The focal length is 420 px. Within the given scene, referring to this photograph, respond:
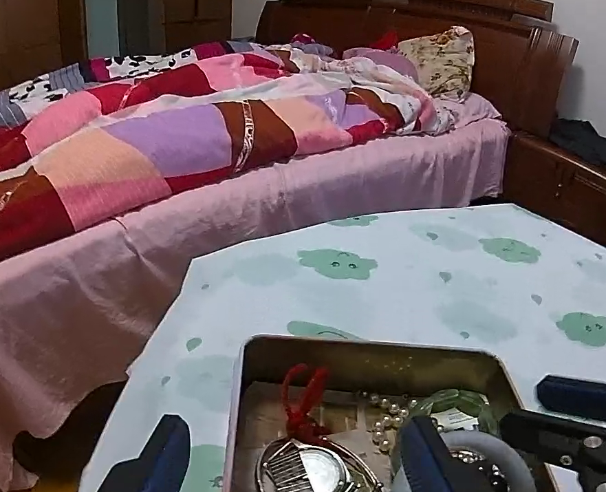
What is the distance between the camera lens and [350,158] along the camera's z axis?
108.4 cm

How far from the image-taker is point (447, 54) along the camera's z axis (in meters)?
1.635

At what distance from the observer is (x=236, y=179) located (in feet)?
2.940

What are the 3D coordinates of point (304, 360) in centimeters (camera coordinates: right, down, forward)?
(0.1, 6.3, 22.6)

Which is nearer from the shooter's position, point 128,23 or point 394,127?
point 394,127

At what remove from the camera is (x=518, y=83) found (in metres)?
1.541

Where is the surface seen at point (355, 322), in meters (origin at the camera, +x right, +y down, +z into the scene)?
(0.039, 0.055, 0.303)

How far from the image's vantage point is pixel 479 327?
1.009 feet

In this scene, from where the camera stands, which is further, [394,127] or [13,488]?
[394,127]

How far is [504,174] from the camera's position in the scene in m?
1.593

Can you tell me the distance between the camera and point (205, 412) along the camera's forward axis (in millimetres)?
221

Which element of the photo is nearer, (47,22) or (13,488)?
(13,488)

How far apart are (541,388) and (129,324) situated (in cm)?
72.9

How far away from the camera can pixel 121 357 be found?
0.751 metres

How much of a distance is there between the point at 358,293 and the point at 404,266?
62 mm

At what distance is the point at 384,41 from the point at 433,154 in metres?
0.927

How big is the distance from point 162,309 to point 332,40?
1979 mm
